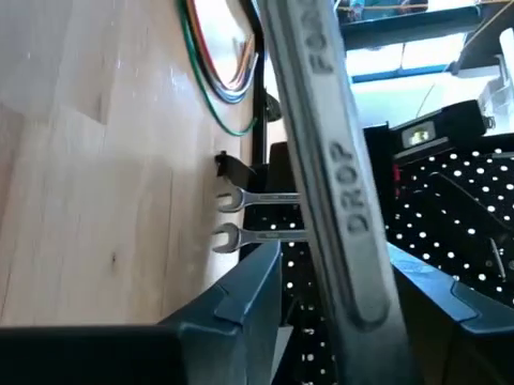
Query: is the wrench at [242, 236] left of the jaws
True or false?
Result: true
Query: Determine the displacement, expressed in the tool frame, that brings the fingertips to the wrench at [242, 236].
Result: left: 60 mm, down: 101 mm and forward: 202 mm
